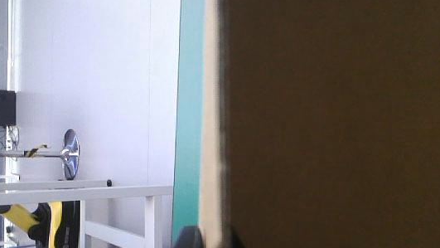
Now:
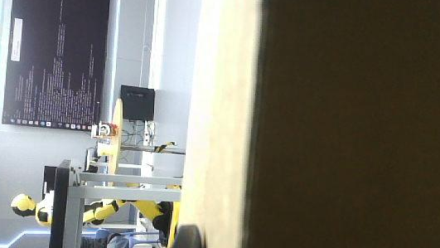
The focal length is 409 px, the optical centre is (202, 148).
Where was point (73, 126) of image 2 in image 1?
out of view
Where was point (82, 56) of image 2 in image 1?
out of view
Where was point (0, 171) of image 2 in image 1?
out of view
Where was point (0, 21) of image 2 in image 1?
out of view
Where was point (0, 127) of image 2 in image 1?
out of view
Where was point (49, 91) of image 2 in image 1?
out of view
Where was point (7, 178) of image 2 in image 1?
out of view
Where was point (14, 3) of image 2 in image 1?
out of view
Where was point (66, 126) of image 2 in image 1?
out of view
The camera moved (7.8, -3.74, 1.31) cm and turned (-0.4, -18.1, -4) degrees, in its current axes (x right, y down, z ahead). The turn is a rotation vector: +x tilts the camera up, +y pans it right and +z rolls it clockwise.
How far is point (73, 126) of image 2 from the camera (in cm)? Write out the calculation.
In image 1: out of view, so can't triangulate
Depth ~ 474.9 cm
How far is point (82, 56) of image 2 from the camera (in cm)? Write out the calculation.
In image 1: out of view, so can't triangulate
Depth ~ 475.8 cm
